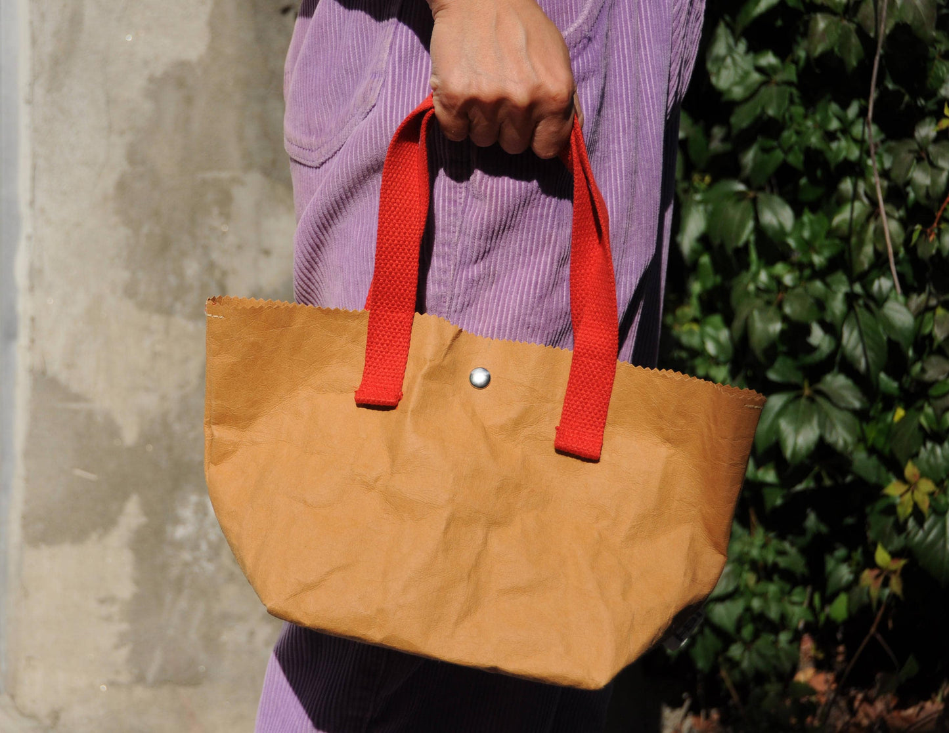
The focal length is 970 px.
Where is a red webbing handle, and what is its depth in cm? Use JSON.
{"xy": [404, 283], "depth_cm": 56.0}
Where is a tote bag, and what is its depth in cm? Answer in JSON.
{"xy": [471, 462], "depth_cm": 55.9}
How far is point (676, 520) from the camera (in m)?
0.577
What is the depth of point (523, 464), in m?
0.568
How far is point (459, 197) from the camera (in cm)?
56.3
